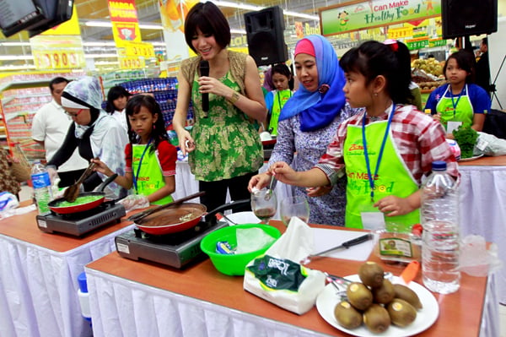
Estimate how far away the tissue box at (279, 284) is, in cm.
97.8
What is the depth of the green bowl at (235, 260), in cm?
120.3
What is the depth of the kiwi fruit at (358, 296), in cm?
84.0
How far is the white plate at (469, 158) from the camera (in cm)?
267.4
